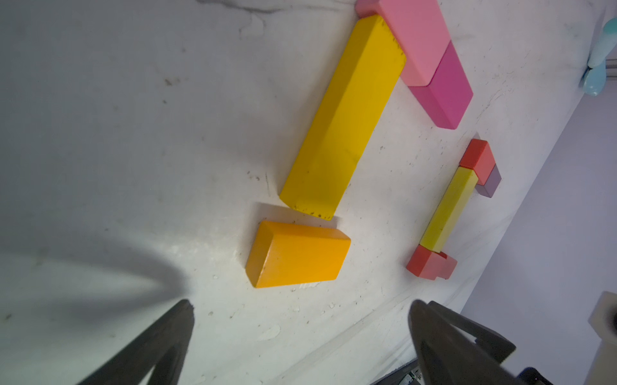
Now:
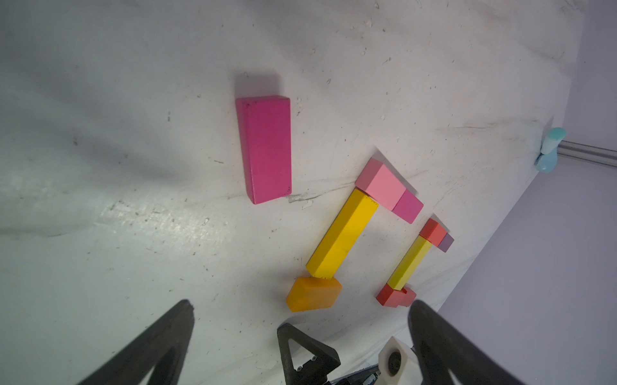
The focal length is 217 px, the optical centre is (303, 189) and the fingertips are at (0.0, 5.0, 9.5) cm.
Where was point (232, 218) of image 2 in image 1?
out of view
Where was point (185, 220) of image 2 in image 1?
out of view
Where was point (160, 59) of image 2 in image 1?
out of view
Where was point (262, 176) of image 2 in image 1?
out of view
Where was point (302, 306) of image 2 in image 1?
[277, 277]
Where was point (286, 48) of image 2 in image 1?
out of view
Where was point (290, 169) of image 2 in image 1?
out of view
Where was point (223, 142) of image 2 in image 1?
out of view
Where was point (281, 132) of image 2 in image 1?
out of view
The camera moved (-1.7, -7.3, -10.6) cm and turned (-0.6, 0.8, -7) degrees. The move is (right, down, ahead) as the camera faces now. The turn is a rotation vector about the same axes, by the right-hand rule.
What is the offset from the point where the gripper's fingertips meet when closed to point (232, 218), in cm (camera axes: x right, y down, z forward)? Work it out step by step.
In image 1: out of view, so can't triangulate
Depth by eye ≈ 15.4 cm
Right of the camera ≈ -5.0 cm
Down from the camera ≈ 1.9 cm
From the fingertips = (right, down, depth) - fingertips = (-5.0, 1.9, 15.4) - (0.0, 5.0, 9.5) = (-5.0, -3.1, 5.9) cm
Between the fingers? no
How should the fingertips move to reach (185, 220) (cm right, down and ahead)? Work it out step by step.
In image 1: out of view, so can't triangulate
Depth by eye ≈ 13.7 cm
Right of the camera = (x - centre x) × depth / focal length = (185 - 303) × 13.7 / 217 = -7.4 cm
Down from the camera = (y - centre y) × depth / focal length = (220 - 189) × 13.7 / 217 = 2.0 cm
From the fingertips = (right, down, depth) - fingertips = (-7.4, 2.0, 13.7) - (0.0, 5.0, 9.5) = (-7.4, -3.0, 4.2) cm
Between the fingers? no
